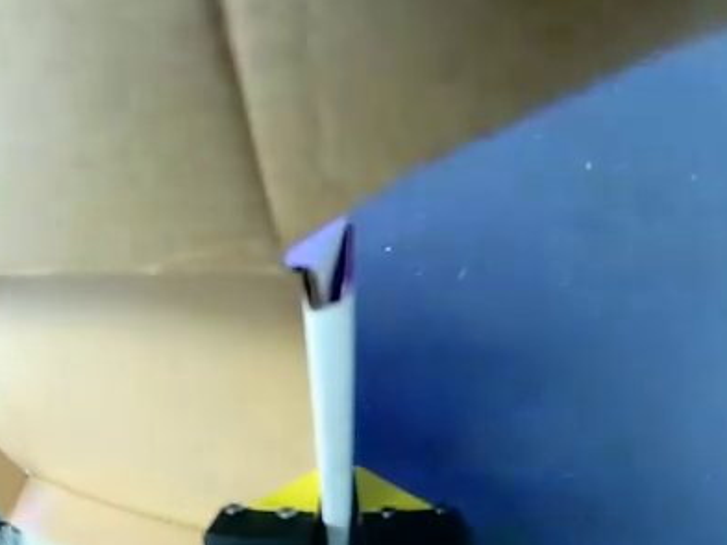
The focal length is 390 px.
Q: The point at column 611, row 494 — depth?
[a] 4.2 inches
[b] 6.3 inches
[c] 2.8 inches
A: [a] 4.2 inches
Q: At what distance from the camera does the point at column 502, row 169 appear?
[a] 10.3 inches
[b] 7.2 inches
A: [b] 7.2 inches
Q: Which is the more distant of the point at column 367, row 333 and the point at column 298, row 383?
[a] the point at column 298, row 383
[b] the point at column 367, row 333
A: [b] the point at column 367, row 333
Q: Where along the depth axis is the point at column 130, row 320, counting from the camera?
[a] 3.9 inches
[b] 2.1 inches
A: [a] 3.9 inches
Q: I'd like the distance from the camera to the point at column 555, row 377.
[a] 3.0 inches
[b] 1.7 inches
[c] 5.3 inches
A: [c] 5.3 inches
